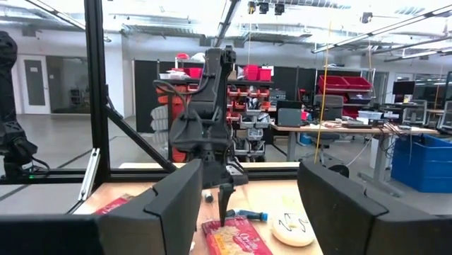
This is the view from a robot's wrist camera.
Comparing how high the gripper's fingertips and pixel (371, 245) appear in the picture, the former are higher.
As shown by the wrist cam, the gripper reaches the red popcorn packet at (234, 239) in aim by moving down.
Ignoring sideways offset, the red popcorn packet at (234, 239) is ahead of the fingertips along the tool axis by 226 mm.
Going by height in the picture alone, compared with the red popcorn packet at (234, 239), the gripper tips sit higher.
